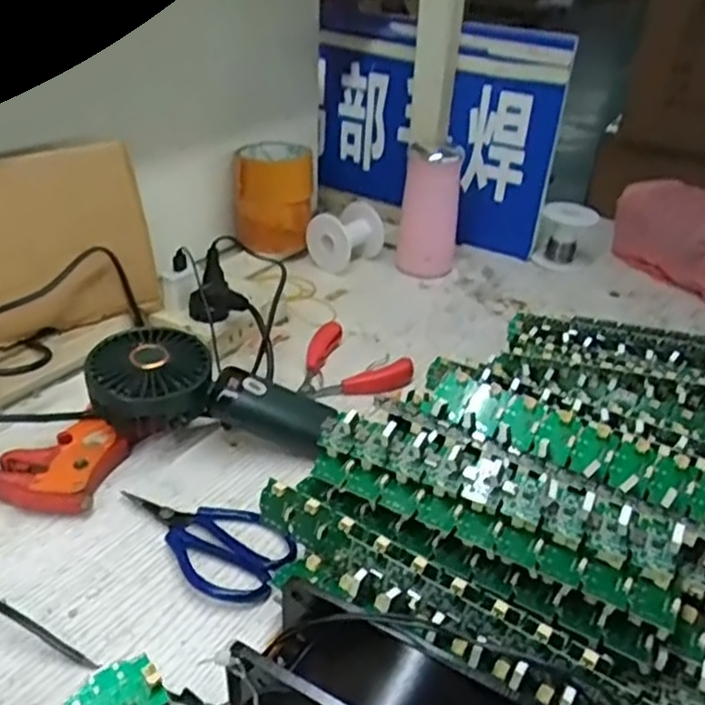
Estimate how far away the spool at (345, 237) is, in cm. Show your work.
Edge pixels: (307, 250), (383, 224)
Real size ~ 9.1 cm
Size in pixels = sqrt((383 - 307)**2 + (250 - 224)**2) = 80 px
Focal length ~ 710 px
Distance from the camera = focal length * real size / size in pixels = 710 * 9.1 / 80 = 80.8 cm
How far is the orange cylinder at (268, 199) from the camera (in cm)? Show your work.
Edge pixels: (274, 141), (274, 255)
Real size ~ 13.0 cm
Size in pixels = 255 - 141 = 114 px
Distance from the camera = focal length * real size / size in pixels = 710 * 13.0 / 114 = 81.0 cm
